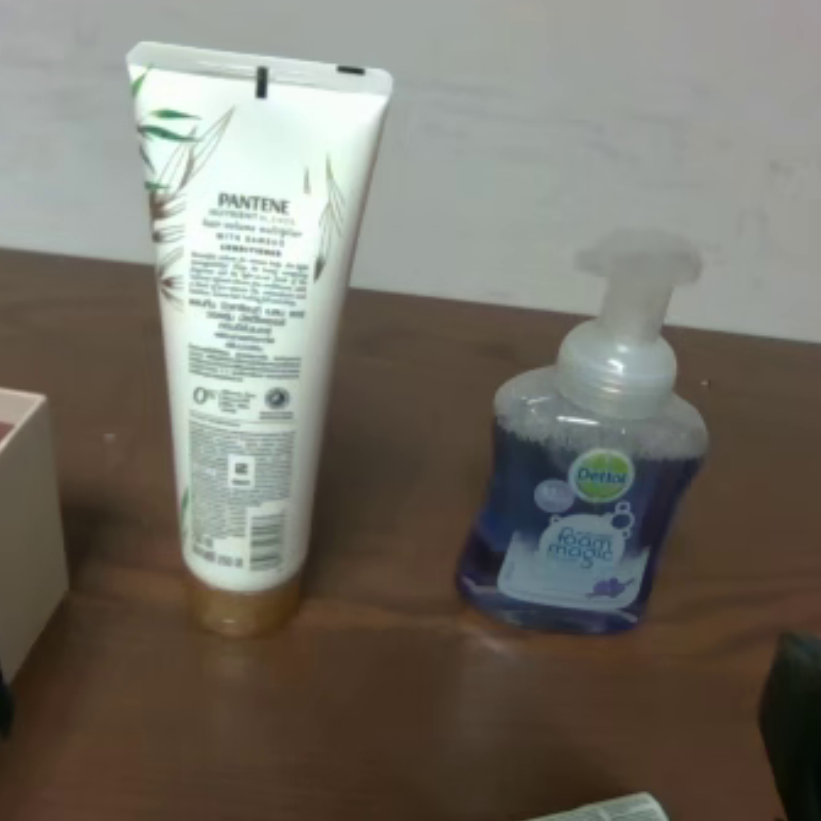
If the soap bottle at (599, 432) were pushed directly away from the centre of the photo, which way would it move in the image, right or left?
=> Right
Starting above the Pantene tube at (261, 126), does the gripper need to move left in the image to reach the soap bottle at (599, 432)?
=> No
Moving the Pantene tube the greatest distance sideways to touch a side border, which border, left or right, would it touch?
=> Right
